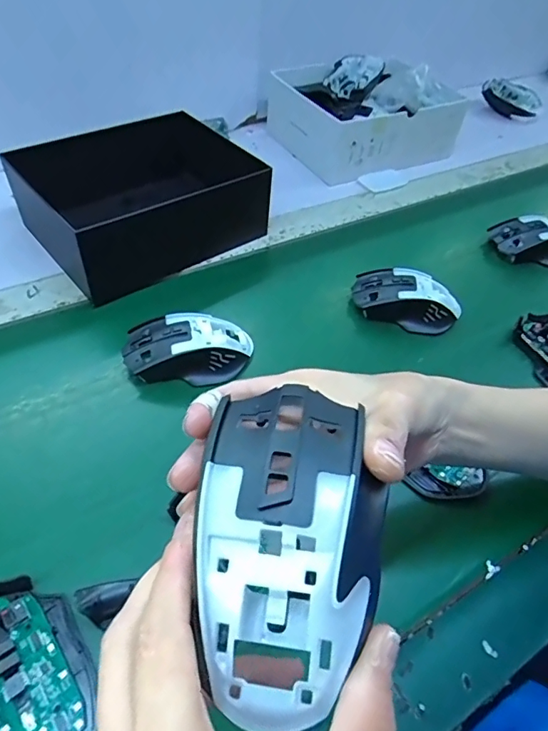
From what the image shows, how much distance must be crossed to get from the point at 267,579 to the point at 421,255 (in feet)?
1.806

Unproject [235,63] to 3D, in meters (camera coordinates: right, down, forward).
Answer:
(-0.059, -0.458, 0.734)

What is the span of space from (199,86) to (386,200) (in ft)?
1.108

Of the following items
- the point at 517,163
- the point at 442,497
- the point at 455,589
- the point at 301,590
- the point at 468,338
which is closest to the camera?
the point at 301,590

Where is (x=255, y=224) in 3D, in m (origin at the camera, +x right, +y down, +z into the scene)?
(-0.022, -0.168, 0.575)

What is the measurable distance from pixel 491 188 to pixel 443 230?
17.2 cm

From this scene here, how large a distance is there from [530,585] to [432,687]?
10.6 cm

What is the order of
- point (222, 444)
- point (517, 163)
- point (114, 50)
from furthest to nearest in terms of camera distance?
point (517, 163), point (114, 50), point (222, 444)

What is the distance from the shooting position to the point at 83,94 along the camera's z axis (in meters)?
0.729

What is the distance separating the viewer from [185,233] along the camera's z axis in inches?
20.89

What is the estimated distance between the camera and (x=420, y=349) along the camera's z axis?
502 mm

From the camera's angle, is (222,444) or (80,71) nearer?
(222,444)

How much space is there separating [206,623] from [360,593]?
50 mm

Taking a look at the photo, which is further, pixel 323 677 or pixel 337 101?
pixel 337 101

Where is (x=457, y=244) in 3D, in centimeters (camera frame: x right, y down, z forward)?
(23.6, -15.6, 62.2)

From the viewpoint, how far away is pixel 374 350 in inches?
20.57

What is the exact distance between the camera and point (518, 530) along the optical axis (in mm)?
383

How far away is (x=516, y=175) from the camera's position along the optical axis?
0.741 meters

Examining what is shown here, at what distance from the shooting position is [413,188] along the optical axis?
0.714m

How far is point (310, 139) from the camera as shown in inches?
27.23

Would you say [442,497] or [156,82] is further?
[156,82]

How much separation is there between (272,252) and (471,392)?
366 mm

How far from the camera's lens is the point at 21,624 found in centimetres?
29.2
